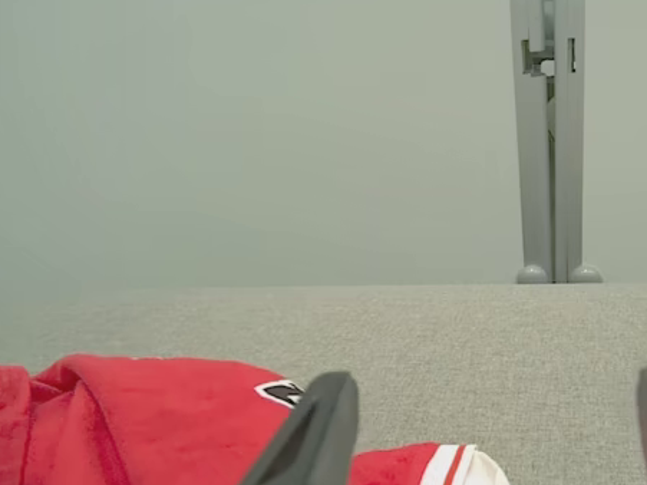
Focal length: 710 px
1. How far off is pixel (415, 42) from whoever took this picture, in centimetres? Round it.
82 centimetres
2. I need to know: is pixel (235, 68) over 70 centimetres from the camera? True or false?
true
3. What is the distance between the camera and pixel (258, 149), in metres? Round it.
0.93 metres
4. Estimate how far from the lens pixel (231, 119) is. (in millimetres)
931 millimetres
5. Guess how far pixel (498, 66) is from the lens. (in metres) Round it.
0.80 metres
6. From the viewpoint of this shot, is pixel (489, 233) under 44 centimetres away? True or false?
false
